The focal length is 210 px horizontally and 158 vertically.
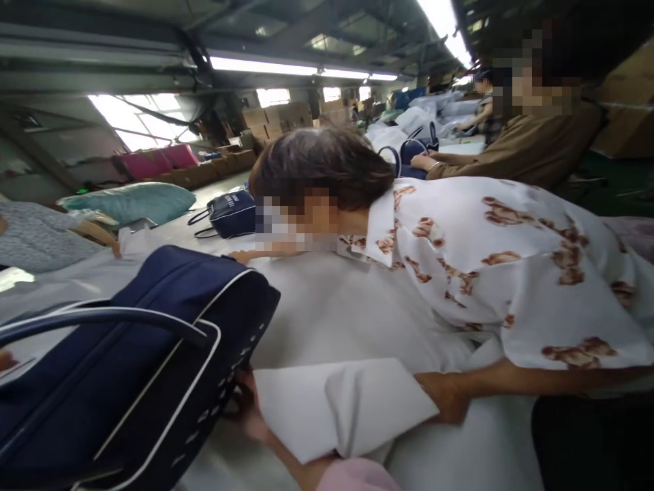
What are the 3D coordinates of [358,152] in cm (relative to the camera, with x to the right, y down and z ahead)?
(4.2, -16.7, 29.5)

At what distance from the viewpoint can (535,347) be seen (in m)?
0.286

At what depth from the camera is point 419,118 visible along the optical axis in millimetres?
2304

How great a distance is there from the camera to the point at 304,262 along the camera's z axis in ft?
2.727

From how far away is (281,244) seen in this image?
0.782 meters

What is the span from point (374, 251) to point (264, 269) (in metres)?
0.565

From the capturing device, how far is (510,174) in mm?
709

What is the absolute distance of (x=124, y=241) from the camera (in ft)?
3.310

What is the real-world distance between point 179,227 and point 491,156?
153.2cm

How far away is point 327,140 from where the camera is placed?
29.5 centimetres

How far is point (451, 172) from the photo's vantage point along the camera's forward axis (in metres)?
0.784

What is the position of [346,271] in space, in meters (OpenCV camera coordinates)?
(0.067, 0.121, 0.769)

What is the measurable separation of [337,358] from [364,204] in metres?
0.485

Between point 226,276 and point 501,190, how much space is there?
1.204 feet

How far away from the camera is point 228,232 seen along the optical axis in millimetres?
1070

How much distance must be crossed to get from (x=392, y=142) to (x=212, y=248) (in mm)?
1648

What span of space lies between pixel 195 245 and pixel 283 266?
696mm

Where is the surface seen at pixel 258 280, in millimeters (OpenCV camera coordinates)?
(-116, 80, 349)
